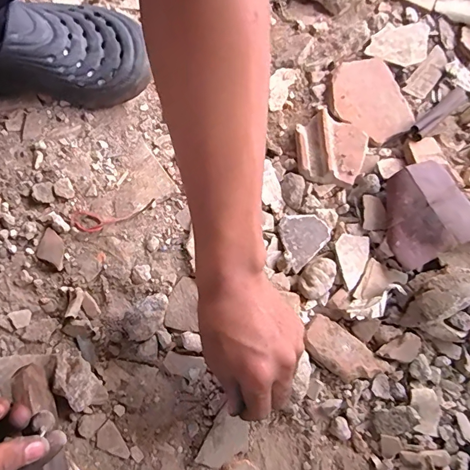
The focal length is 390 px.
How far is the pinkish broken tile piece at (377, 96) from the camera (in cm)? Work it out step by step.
Endpoints: (343, 62), (385, 141)
Physical span ≈ 11.0 cm
Apparent span = √((385 − 343)² + (141 − 62)²) = 89 px
Depth = focal length × physical span / apparent span = 390 × 11.0 / 89 = 48.2 cm
